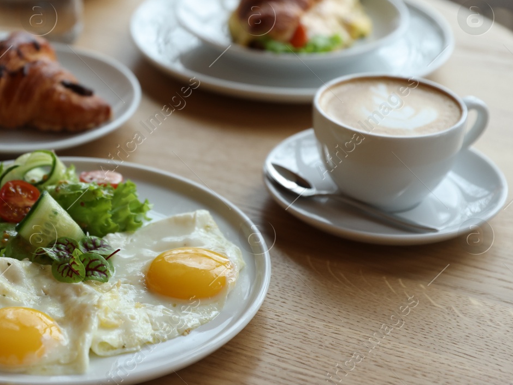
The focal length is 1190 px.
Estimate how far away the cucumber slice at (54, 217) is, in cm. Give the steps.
Endpoints: (40, 195), (81, 239)
Actual size ~ 3.5 cm
Apparent size = sqrt((81 - 40)**2 + (239 - 195)**2) = 60 px
Distance from the camera = focal length * actual size / apparent size = 1190 * 3.5 / 60 = 69.4 cm
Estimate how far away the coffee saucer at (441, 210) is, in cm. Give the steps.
Endpoints: (264, 175), (504, 204)
Actual size ~ 15.5 cm
Apparent size = sqrt((504 - 264)**2 + (204 - 175)**2) = 242 px
Distance from the camera = focal length * actual size / apparent size = 1190 * 15.5 / 242 = 76.2 cm
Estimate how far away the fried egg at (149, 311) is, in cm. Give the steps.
Endpoints: (94, 284), (234, 284)
Actual size ~ 7.9 cm
Apparent size = 234 - 94 = 140 px
Distance from the camera = focal length * actual size / apparent size = 1190 * 7.9 / 140 = 67.2 cm
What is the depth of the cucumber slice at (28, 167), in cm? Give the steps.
Endpoints: (0, 177), (65, 173)
Actual size ~ 4.1 cm
Apparent size = sqrt((65 - 0)**2 + (177 - 173)**2) = 65 px
Distance from the camera = focal length * actual size / apparent size = 1190 * 4.1 / 65 = 75.1 cm
